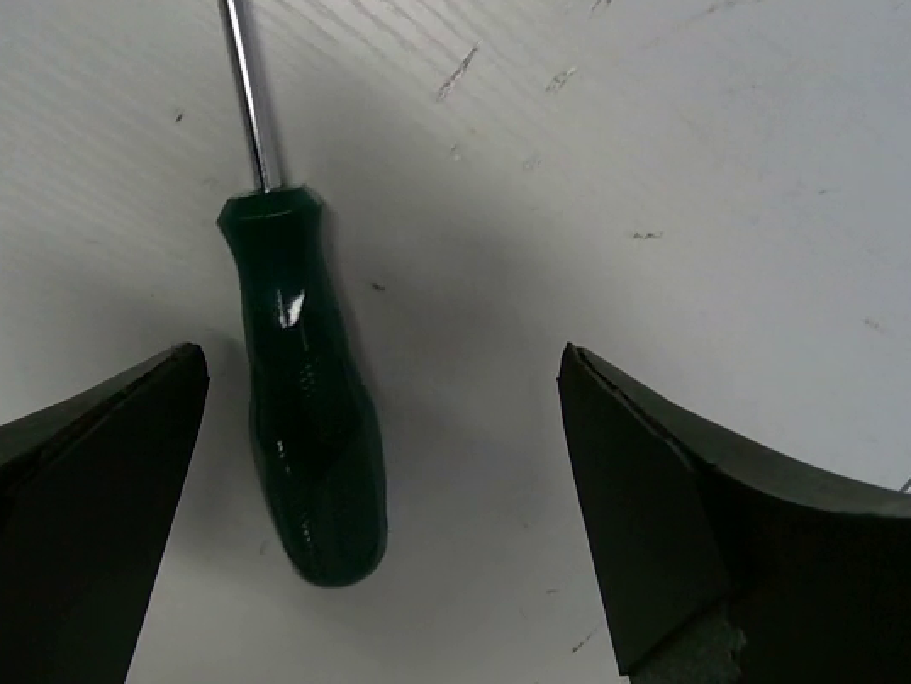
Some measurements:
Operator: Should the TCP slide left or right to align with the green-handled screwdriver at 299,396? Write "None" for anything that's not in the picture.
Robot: Left.
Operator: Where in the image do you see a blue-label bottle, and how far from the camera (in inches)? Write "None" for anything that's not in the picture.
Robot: None
